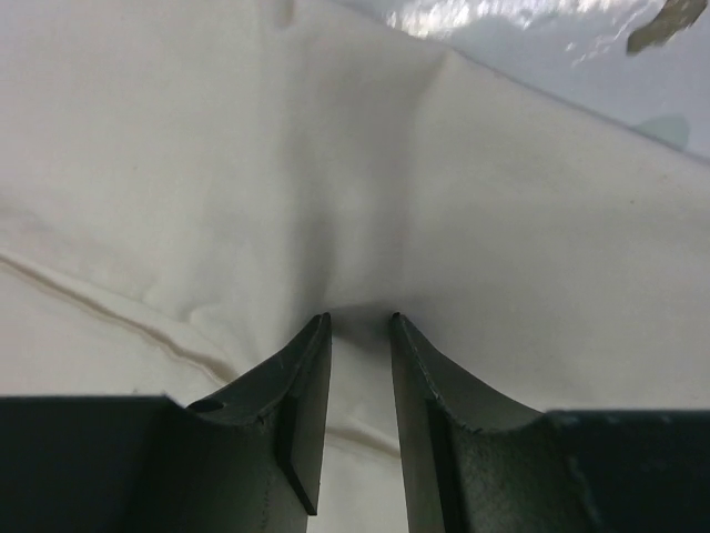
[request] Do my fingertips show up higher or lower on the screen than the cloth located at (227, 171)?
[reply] In the 2D image, the fingertips appear lower than the cloth located at (227, 171).
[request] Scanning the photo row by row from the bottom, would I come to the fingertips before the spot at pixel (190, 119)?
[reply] Yes.
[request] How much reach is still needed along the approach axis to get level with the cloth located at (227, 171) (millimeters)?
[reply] The cloth located at (227, 171): 34 mm.
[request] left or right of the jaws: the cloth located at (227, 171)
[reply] My answer: left.
